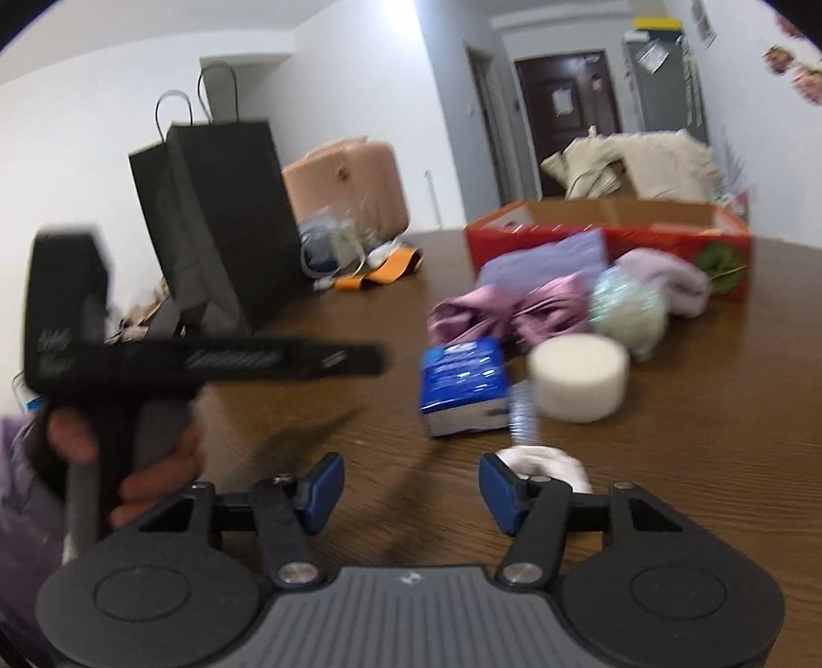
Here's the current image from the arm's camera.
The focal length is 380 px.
**Measured horizontally, which side edge of the photo is a longer distance from the purple satin bow: left or right? Format: JSON**
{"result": "left"}

**Sliding the purple satin bow straight sideways out of the frame, which way is the shorter trip, right or left? Format: JSON**
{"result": "right"}

